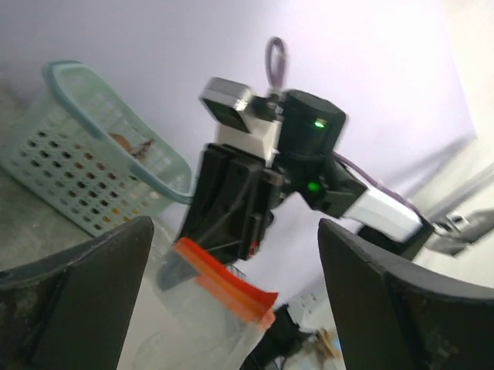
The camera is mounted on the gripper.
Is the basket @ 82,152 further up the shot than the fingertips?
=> yes
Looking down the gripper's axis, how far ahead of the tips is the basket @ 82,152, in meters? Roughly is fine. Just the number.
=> 0.24
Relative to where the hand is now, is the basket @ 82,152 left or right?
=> left
